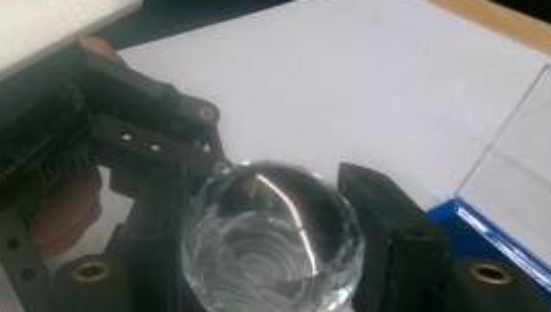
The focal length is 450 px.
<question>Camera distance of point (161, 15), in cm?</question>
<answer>106 cm</answer>
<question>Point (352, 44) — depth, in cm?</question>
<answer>45 cm</answer>
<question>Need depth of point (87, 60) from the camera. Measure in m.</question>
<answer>0.14 m</answer>
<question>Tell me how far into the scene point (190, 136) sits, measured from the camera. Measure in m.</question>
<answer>0.16 m</answer>
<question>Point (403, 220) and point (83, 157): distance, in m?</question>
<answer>0.11 m</answer>
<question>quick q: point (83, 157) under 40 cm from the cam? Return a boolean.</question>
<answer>True</answer>
